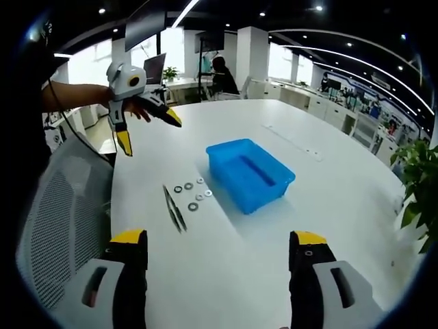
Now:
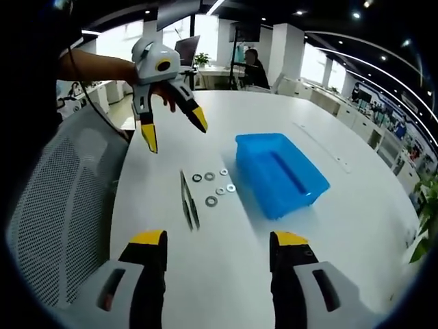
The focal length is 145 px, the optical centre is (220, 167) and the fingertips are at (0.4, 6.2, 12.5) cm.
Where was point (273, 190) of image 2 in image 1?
[245, 188]
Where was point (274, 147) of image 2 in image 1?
[242, 151]
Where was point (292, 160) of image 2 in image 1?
[260, 160]
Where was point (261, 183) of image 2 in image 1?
[233, 184]
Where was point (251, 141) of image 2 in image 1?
[220, 150]
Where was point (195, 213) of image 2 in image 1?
[181, 219]
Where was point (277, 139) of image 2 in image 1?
[244, 144]
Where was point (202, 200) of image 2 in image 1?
[185, 207]
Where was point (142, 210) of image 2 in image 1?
[135, 223]
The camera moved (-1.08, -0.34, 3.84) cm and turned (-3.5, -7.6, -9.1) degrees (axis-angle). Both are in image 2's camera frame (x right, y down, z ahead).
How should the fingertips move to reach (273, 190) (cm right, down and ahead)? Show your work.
Match in image 1: (245, 188)
Lens distortion: too large to triangulate
Depth ≈ 18.4 cm
Right of the camera ≈ 7.1 cm
Down from the camera ≈ 3.1 cm
Offset = (right, down, depth) - fingertips = (7.1, 3.1, 18.4) - (0.4, 6.2, 12.5) = (6.7, -3.1, 5.9) cm
Would the fingertips close on that exact spot? no
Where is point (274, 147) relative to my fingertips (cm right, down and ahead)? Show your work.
Match in image 1: (242, 151)
Lens distortion: small
With the camera's turn undone = (242, 151) rotated by (3.5, 7.6, 9.1) degrees = (265, 147)
Disparity in x = 265 - 274 = -9 px, too small to triangulate
Depth ≈ 32.3 cm
Right of the camera ≈ 12.6 cm
Down from the camera ≈ -4.8 cm
Offset = (right, down, depth) - fingertips = (12.6, -4.8, 32.3) - (0.4, 6.2, 12.5) = (12.2, -11.0, 19.8) cm
Would the fingertips close on that exact spot? no
